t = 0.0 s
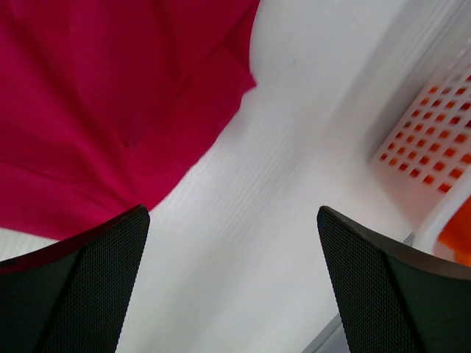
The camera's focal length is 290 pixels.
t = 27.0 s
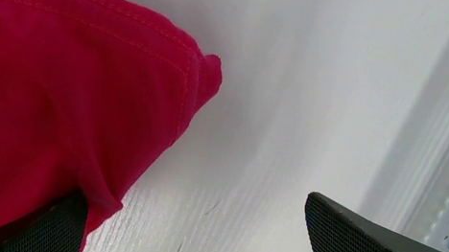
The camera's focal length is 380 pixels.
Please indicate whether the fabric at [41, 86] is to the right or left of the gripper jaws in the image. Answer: left
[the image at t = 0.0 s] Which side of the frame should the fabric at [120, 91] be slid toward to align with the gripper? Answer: right
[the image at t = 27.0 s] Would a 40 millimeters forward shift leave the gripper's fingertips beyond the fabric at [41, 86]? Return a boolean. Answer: true
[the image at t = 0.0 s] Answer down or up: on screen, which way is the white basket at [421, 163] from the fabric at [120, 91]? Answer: down
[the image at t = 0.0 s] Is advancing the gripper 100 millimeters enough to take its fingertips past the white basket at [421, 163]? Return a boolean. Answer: true
